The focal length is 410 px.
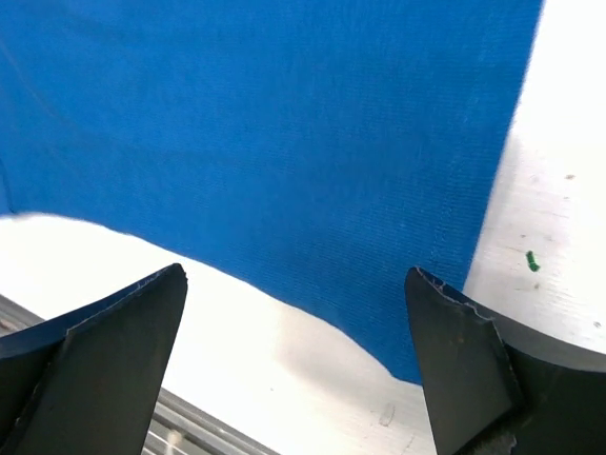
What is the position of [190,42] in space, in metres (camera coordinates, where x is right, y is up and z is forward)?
(-0.058, 0.096, 0.216)

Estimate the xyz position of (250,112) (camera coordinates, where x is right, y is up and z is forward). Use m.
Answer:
(-0.026, 0.057, 0.206)

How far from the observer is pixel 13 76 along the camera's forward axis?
0.295 meters

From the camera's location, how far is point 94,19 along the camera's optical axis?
0.246m

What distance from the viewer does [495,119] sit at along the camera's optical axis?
0.508 feet

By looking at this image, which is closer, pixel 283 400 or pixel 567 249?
pixel 567 249

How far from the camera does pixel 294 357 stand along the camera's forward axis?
222 mm

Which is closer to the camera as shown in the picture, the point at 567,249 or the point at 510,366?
the point at 510,366

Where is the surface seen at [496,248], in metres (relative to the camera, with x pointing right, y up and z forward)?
(0.078, -0.008, 0.163)

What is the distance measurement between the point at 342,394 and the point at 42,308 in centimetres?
26.5

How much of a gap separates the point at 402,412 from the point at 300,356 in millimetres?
59

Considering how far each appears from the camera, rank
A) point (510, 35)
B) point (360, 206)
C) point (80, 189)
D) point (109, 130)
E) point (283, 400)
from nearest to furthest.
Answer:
point (510, 35)
point (360, 206)
point (283, 400)
point (109, 130)
point (80, 189)

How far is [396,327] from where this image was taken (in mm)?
189

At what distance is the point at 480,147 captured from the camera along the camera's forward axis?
159 millimetres

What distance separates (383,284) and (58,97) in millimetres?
244

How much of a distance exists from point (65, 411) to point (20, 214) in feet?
1.006

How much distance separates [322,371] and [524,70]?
0.165m

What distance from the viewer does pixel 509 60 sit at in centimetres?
14.9

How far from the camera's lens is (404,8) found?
6.44 inches

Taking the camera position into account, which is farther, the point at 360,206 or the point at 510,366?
the point at 360,206

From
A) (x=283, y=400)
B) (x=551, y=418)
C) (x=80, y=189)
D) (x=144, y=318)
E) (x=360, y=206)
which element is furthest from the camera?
(x=80, y=189)

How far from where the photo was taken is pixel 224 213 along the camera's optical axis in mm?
226
